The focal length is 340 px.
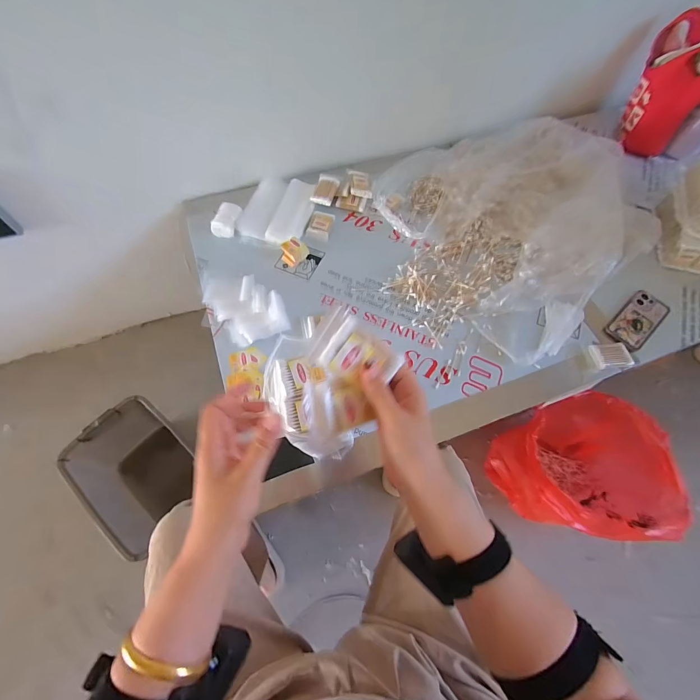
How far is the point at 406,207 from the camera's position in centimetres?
86.7

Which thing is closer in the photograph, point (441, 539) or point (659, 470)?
point (441, 539)

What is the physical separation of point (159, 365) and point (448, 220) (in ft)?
3.422

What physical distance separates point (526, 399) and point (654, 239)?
0.481 metres

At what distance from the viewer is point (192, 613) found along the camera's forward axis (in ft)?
0.835

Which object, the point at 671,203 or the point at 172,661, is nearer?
the point at 172,661

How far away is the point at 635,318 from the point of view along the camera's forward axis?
2.438 feet

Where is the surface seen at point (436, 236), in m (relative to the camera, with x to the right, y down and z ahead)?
(0.213, -0.279, 0.825)

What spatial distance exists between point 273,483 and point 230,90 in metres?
0.866

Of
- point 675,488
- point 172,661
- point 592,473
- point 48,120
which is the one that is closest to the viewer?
point 172,661

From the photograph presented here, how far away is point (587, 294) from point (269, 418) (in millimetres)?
707

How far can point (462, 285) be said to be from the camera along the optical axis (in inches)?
29.87

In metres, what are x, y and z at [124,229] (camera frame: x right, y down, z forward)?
(-0.628, -0.336, 0.933)

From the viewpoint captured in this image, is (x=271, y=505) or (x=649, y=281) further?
(x=649, y=281)

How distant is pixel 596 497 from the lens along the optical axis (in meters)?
0.940

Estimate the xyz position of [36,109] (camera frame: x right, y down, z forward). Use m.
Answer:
(-0.604, -0.462, 0.645)

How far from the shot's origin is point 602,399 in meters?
0.853

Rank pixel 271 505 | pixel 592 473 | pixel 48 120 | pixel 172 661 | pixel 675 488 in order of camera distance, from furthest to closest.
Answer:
pixel 592 473, pixel 675 488, pixel 48 120, pixel 271 505, pixel 172 661

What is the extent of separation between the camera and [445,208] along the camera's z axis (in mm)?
829

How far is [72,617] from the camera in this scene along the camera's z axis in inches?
35.77

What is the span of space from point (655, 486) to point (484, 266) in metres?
0.658

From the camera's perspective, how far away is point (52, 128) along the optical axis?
2.229 ft

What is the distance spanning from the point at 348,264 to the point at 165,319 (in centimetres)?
76.5
